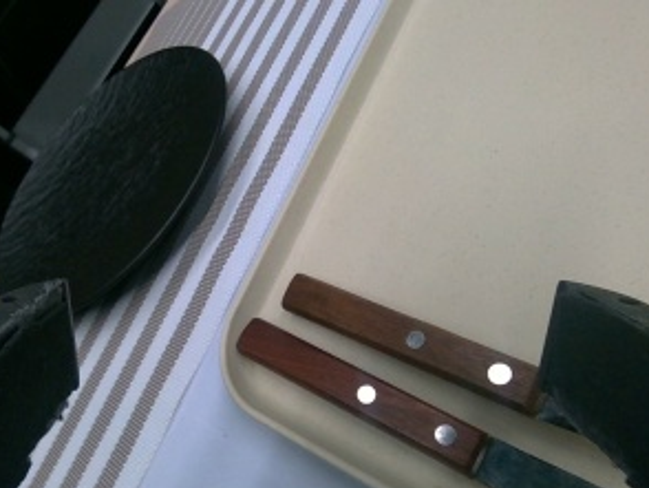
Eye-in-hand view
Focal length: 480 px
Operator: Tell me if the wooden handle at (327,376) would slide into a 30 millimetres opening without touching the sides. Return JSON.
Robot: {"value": true}
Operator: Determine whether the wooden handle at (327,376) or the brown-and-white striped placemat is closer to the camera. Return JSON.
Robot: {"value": "wooden handle"}
